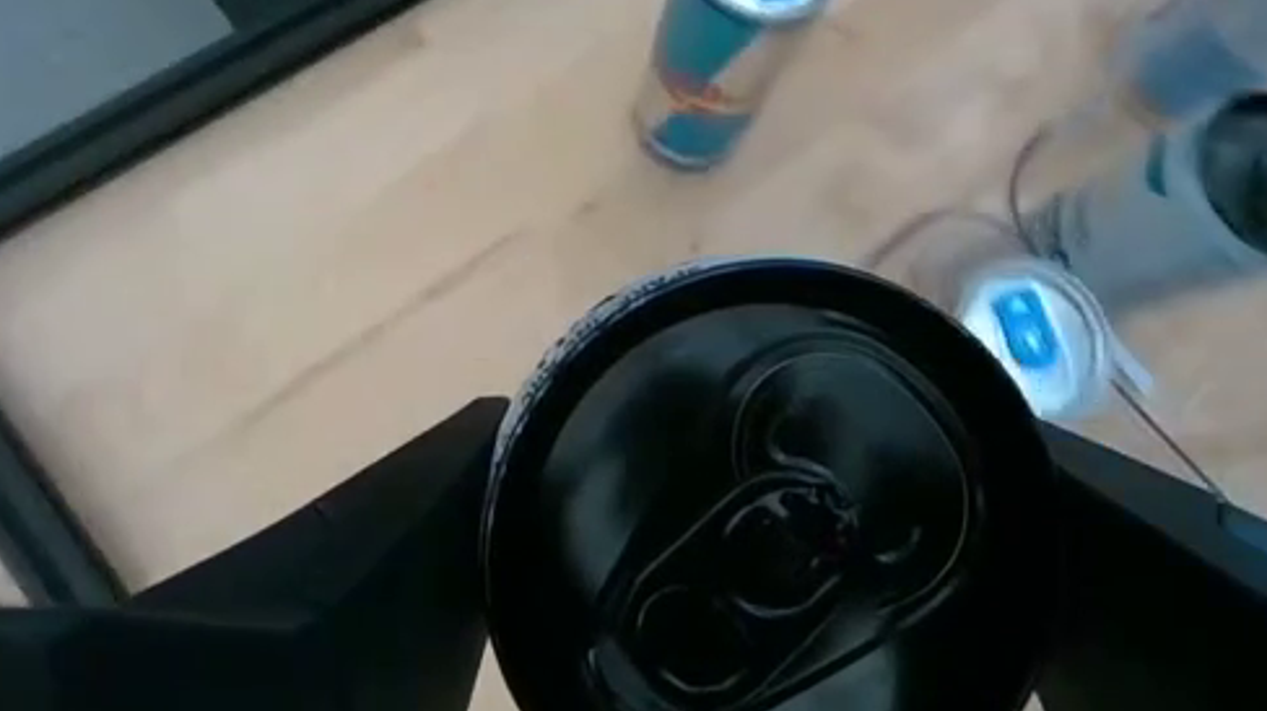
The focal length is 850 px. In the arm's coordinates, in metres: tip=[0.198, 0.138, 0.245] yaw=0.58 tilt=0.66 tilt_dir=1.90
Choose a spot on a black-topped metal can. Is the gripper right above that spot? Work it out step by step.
Black-topped metal can: at (751, 520)
Spot straight below the gripper: (752, 441)
Error right in the picture ≈ -0.009 m
Error up in the picture ≈ -0.011 m
Picture right, in the arm's axes = (cos(yaw), sin(yaw)) = (cos(0.58), sin(0.58)) = (0.836, 0.548)
Picture up, in the arm's axes = (-sin(yaw), cos(yaw)) = (-0.548, 0.836)
Move = error right × picture right + error up × picture up = -0.009 × (0.836, 0.548) + (-0.011) × (-0.548, 0.836) = (-0.001, -0.014) m
New position = tip + move = (0.198, 0.138) + (-0.001, -0.014) = (0.197, 0.124) m
Length of the move = √((-0.001)² + (-0.014)²) = 0.014 m
Lined up (within 0.02 m)? 0.014 < 0.02, so yes
